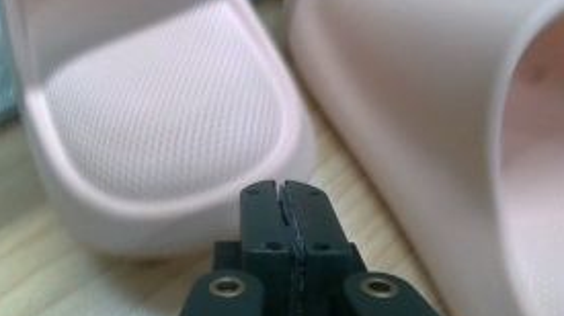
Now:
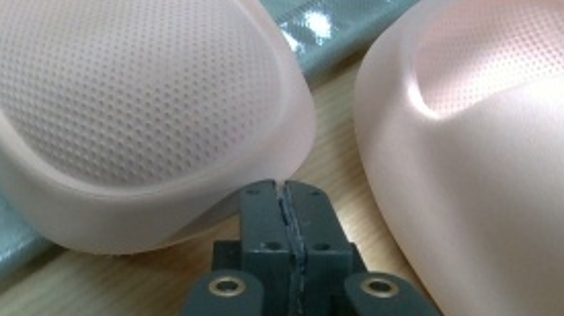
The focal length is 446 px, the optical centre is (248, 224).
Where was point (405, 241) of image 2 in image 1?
[312, 84]
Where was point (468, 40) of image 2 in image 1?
out of view
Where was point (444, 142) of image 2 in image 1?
[326, 3]
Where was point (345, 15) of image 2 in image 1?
out of view
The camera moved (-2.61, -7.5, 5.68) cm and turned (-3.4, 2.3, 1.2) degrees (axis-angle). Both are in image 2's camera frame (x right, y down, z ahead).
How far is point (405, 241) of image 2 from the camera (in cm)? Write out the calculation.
Same point in image 1: (312, 84)
Lens distortion: small
Without the rotation = (312, 84) rotated by (3.4, -2.3, -1.2) degrees = (292, 54)
Disparity in y = 54 − 241 = -187 px
Pixels from centre = 54 − 224 = -170 px
Depth = (focal length × move down − pixels from centre × move ahead) / disparity = (446 × (-7.5) − (-170) × 5.68) / (-187) = (-3345 − (-965.6)) / (-187) = -2379.4 / (-187) = 12.7 cm
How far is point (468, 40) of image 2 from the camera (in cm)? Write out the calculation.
Same point in image 1: out of view, so can't triangulate
Depth ≈ 12.4 cm
